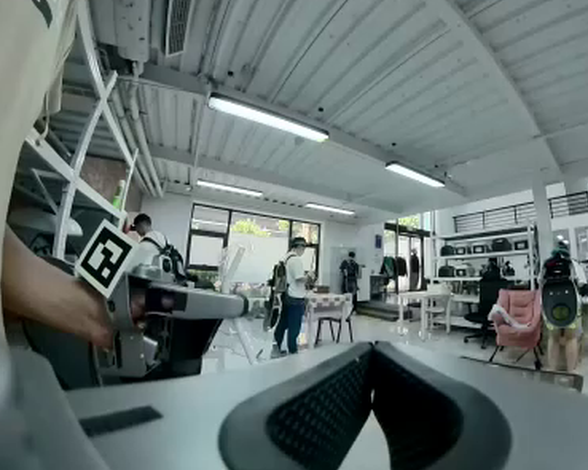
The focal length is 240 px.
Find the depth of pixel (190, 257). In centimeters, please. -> About 603.6 centimeters.
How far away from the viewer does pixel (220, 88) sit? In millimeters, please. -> About 2403 millimeters.
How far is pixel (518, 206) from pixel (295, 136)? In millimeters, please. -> About 5915 millimeters.
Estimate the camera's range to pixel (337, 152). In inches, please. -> About 137.3 inches.
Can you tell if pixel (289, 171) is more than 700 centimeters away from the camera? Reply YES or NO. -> NO.
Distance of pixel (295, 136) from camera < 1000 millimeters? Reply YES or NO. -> NO.
